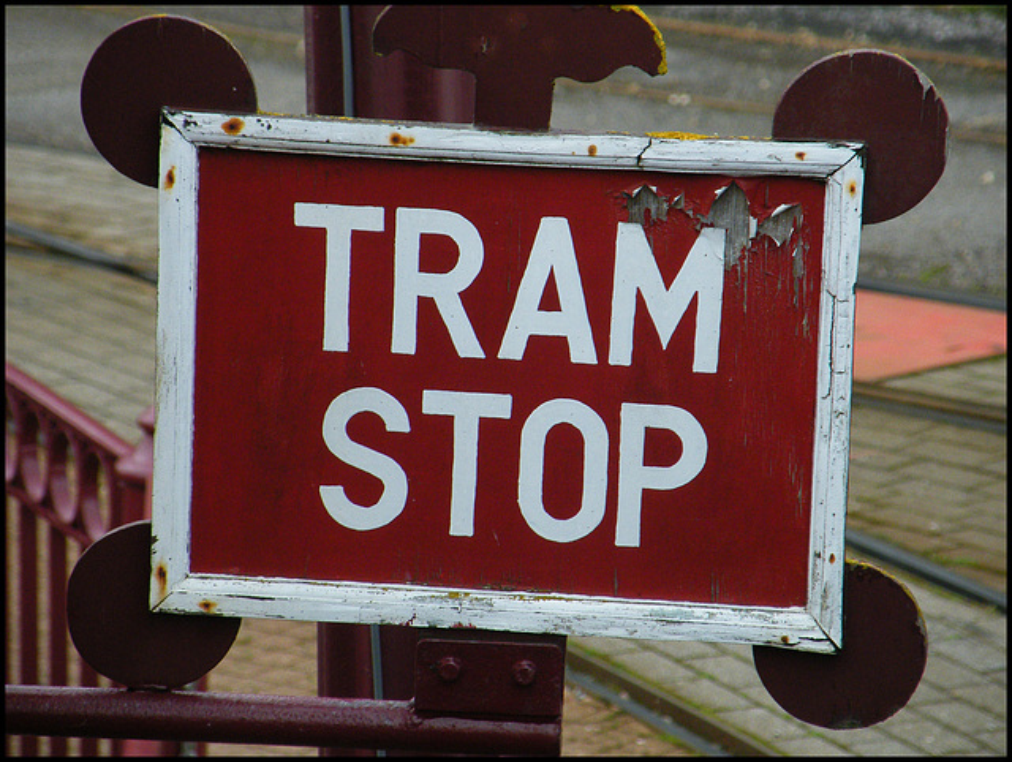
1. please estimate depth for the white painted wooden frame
1.20 m
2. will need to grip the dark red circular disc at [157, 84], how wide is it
0.11 m
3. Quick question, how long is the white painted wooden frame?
0.47 m
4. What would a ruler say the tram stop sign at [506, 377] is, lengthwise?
0.47 m
